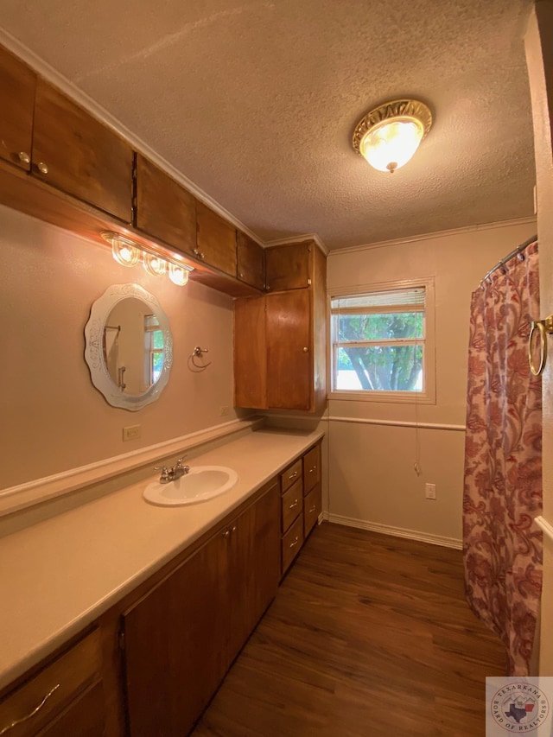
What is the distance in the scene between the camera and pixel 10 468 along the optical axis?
1.07 m

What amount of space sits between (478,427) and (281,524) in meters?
1.30

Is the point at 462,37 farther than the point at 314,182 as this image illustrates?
No

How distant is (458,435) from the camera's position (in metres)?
2.19

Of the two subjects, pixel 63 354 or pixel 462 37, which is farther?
pixel 63 354

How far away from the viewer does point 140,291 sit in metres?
1.58

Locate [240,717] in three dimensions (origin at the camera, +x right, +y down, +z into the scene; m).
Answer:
(-0.15, 1.46, 1.17)

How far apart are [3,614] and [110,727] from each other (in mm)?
459

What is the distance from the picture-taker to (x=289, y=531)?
1894 millimetres

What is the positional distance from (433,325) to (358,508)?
67.8 inches

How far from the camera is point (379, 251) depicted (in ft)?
7.96

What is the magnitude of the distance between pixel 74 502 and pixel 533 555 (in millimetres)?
1891

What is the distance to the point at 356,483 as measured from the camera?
99.4 inches

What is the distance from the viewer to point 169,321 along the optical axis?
1797 mm

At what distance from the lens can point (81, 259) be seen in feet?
4.27

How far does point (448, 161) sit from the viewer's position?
1.43 metres

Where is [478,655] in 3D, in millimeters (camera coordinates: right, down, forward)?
(1024, 1455, 1413)

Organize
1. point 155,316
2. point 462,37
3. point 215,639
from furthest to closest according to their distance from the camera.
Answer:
point 155,316
point 215,639
point 462,37

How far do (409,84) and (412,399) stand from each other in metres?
1.96

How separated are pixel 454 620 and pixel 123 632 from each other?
1.81 meters

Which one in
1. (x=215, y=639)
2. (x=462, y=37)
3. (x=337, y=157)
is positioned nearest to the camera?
(x=462, y=37)

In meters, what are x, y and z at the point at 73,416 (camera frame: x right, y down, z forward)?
(-0.93, 0.22, 1.27)
